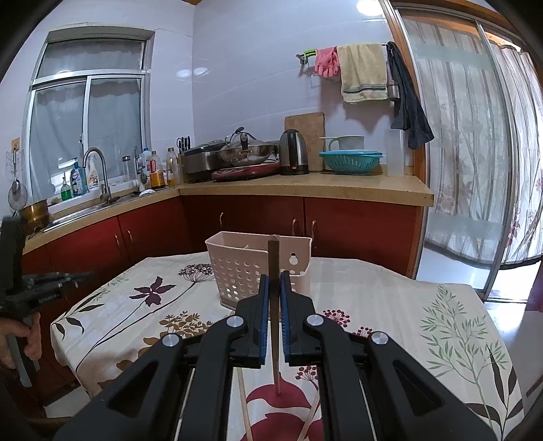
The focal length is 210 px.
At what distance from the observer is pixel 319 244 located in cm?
69.3

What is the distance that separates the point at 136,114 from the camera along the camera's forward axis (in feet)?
4.252

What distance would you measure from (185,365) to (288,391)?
9.09 inches

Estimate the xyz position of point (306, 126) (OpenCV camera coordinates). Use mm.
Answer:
(187, -589, 1081)

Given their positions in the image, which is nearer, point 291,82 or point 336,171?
point 336,171

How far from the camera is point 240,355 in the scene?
0.213ft

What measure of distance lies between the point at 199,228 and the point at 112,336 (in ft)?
2.571

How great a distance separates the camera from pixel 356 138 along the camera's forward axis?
84.4cm

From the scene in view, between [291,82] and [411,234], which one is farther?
[291,82]

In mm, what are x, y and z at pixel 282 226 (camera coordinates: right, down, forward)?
(32, -8, 750)

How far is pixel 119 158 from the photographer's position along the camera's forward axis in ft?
4.155

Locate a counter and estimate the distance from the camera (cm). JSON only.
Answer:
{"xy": [305, 187], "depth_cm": 63.6}

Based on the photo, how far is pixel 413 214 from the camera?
0.487 meters

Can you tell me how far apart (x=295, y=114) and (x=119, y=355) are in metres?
1.336

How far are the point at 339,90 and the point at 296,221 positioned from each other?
830 millimetres

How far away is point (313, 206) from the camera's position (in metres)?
0.657

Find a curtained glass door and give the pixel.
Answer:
[475,170]

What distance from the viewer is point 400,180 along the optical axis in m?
0.663

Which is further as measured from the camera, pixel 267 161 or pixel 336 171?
pixel 267 161
